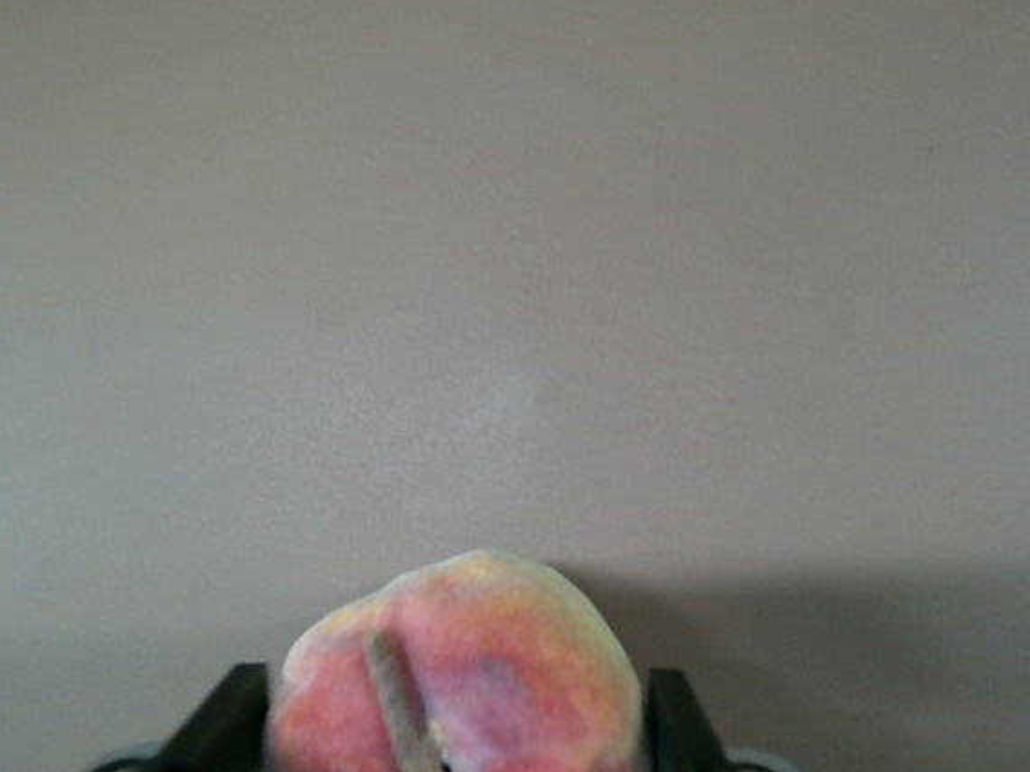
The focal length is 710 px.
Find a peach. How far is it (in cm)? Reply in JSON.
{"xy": [520, 674], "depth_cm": 12.7}
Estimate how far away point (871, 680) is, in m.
0.165
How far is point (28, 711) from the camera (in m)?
0.201
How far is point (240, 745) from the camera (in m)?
0.134
